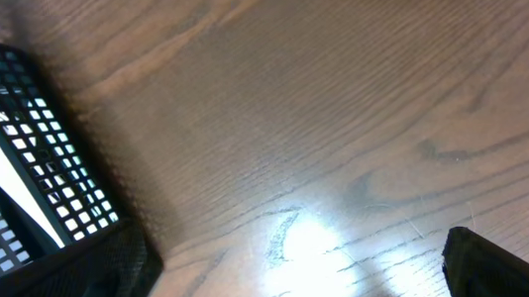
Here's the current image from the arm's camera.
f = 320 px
> You're trying to reach the black basket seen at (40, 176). Move left or right?
I'm going with left.
> What's the approach distance from the fingertips to the black basket in m?
Approx. 0.131 m.
